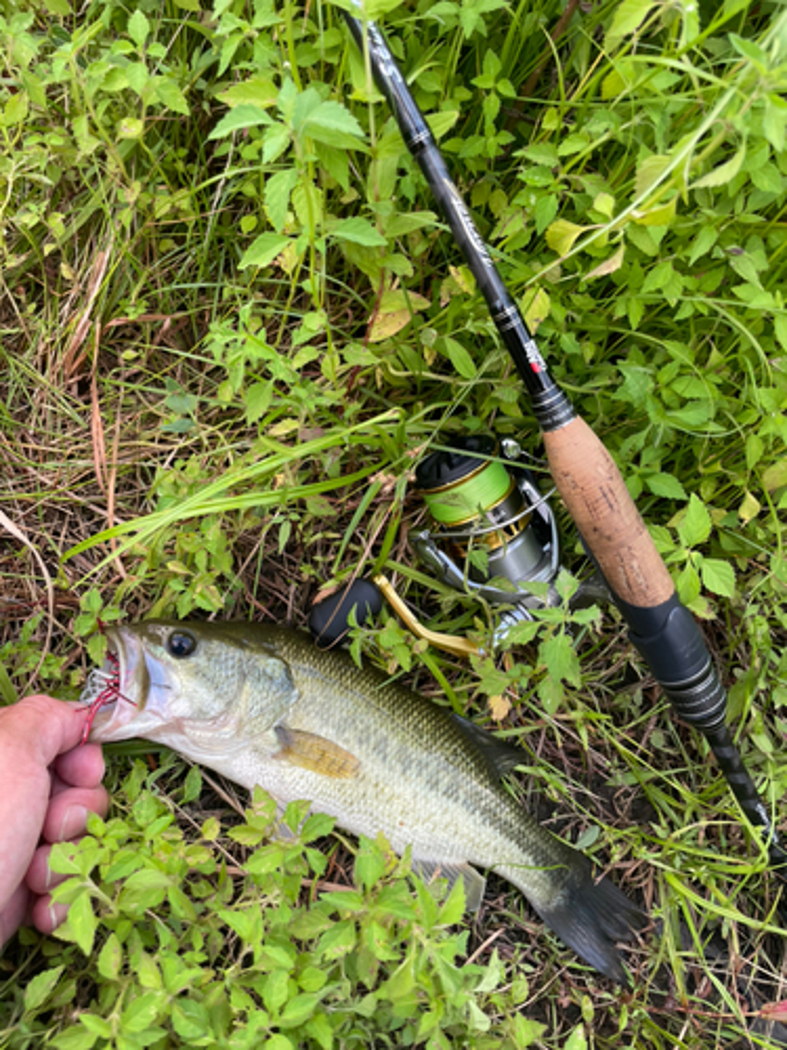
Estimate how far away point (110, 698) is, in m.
0.406
